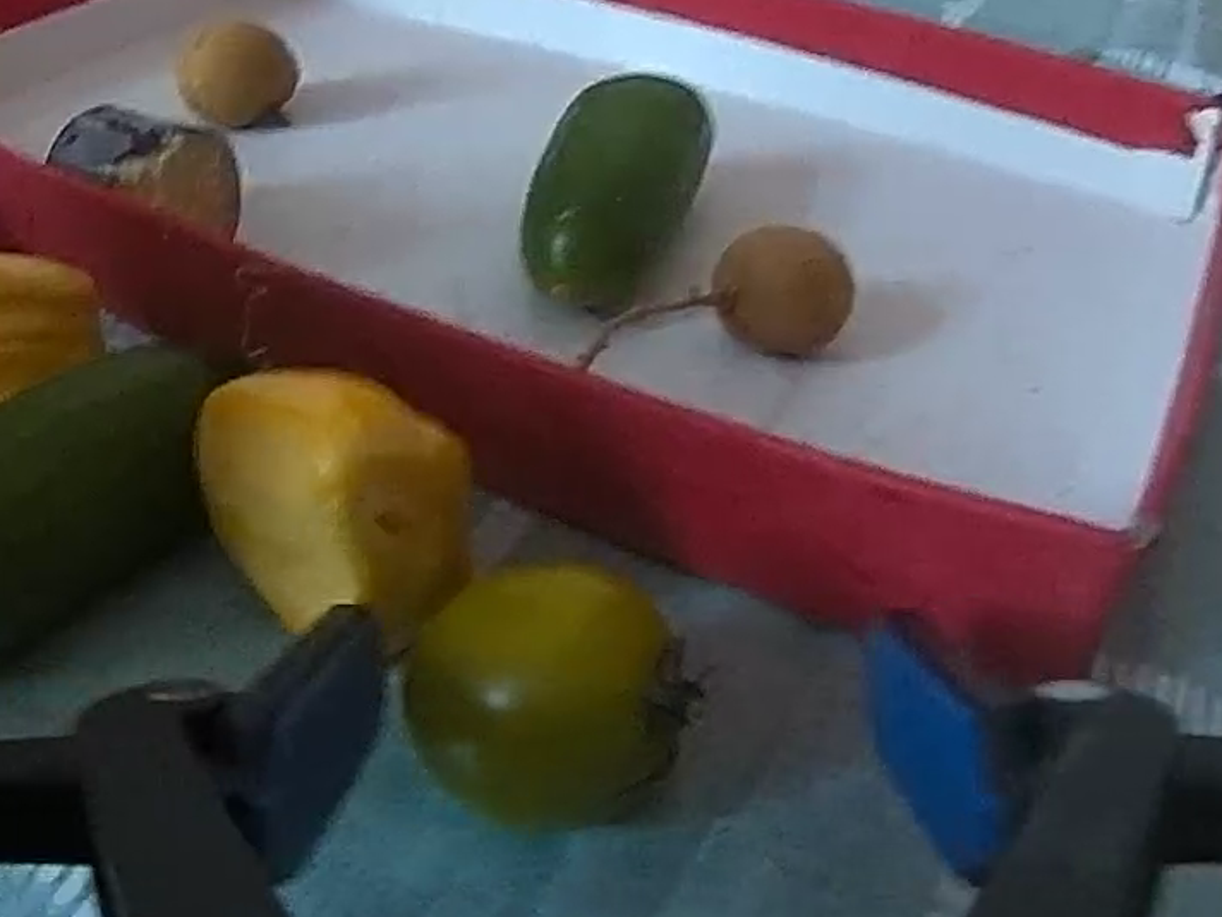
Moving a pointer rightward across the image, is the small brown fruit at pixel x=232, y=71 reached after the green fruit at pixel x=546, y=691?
No
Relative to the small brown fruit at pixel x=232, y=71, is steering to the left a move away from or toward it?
Toward
